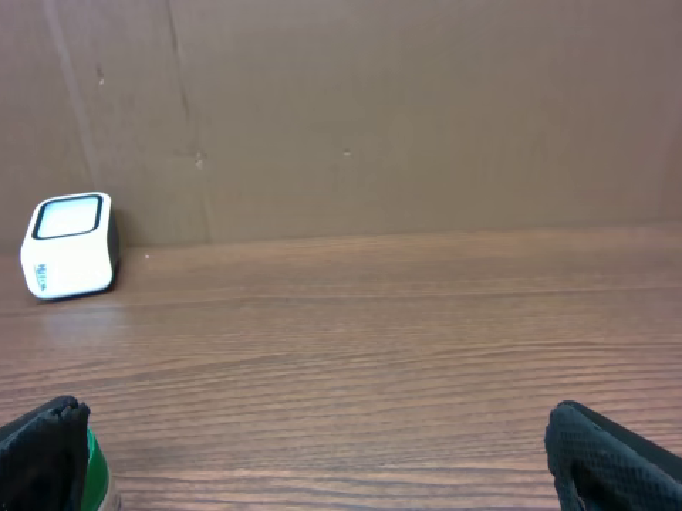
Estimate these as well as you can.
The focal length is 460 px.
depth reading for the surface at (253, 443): 0.321 metres
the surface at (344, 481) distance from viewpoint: 0.291 metres
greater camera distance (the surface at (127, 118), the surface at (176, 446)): the surface at (127, 118)
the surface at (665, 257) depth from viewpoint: 0.539 metres
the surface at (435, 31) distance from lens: 0.528 metres
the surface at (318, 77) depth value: 0.548 metres
